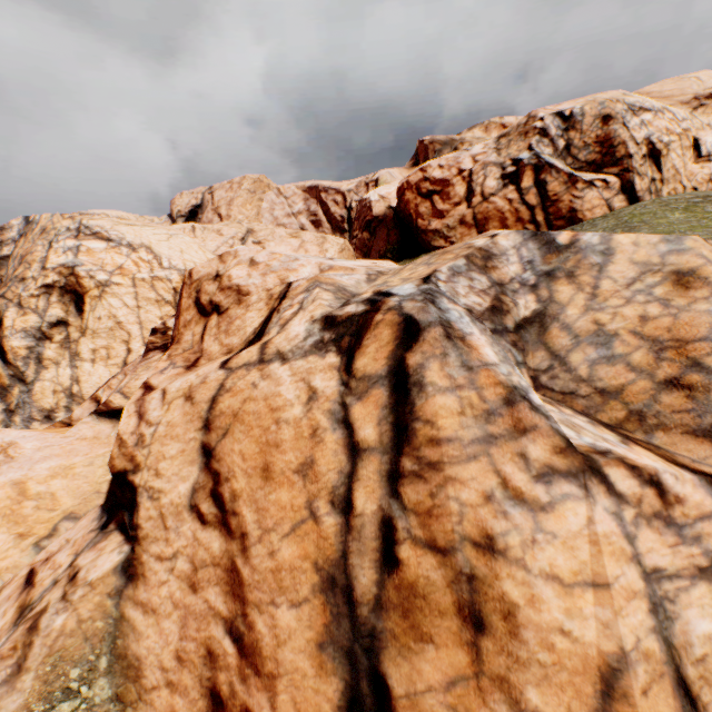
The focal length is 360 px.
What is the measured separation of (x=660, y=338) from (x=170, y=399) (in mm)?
8101

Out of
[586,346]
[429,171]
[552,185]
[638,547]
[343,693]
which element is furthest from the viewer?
[429,171]

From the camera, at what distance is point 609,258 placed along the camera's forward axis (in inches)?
231

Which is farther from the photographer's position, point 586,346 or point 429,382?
point 586,346

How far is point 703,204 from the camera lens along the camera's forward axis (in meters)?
32.2

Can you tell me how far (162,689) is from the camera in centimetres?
533

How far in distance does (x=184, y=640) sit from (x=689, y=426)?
754 cm

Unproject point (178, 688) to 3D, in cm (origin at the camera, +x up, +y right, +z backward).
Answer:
(-489, -261, -524)

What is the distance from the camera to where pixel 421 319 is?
4.97 metres

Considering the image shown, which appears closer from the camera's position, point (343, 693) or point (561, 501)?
point (561, 501)

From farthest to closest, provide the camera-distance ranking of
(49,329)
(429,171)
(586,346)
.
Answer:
(429,171)
(49,329)
(586,346)

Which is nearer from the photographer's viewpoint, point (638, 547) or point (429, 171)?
point (638, 547)

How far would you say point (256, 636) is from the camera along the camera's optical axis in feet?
16.2

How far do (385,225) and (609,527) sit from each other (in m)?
52.9

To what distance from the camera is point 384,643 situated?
413cm

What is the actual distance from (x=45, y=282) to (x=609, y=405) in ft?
79.3

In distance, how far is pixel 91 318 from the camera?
18.8 m

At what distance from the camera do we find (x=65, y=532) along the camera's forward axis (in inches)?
316

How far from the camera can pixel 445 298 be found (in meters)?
5.51

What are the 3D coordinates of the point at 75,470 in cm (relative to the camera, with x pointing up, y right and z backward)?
(-283, -698, -884)

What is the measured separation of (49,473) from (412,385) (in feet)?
30.8

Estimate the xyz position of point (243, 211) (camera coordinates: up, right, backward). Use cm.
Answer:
(2969, -2327, -7338)

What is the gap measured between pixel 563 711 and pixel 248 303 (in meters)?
7.90
